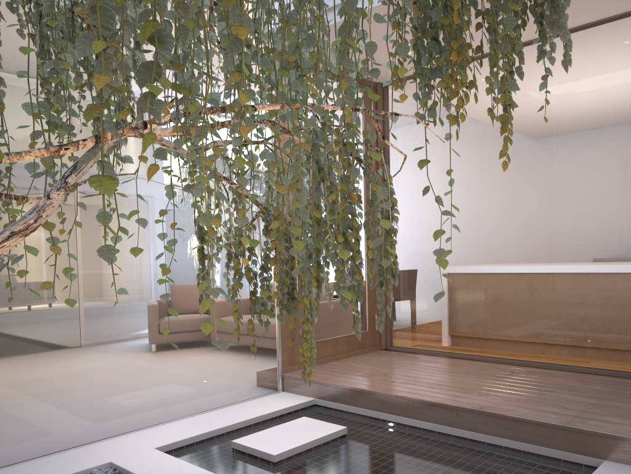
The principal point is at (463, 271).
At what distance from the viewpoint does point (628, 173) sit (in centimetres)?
352

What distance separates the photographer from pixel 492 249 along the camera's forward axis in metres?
4.17

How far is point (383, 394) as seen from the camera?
335 centimetres

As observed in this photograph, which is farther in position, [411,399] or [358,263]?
[411,399]

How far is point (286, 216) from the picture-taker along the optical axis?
3.98 m

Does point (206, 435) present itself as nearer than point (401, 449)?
No

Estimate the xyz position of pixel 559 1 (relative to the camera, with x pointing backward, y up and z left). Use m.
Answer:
(-1.14, 0.59, -0.20)

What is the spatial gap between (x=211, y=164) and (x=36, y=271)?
112 inches

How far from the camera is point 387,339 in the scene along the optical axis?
4.86 metres

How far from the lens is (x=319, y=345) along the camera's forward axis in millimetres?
4258

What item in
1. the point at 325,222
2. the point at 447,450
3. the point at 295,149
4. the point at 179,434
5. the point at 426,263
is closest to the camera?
the point at 295,149

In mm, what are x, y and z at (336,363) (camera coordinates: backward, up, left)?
(-4281, -757, 1020)

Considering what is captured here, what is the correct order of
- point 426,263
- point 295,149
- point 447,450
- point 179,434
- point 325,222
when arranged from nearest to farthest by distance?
point 295,149, point 325,222, point 447,450, point 179,434, point 426,263

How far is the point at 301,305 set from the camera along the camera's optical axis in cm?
156

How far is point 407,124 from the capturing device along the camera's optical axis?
464 cm

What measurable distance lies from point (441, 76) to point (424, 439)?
7.66 ft

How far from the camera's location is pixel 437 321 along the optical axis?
4522 millimetres

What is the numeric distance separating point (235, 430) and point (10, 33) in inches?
97.4

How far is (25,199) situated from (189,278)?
9.09 ft

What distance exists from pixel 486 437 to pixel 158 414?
207 cm

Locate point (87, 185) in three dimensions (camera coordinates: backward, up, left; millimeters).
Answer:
(-2919, 487, 2118)

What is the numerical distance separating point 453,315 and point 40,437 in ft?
9.11
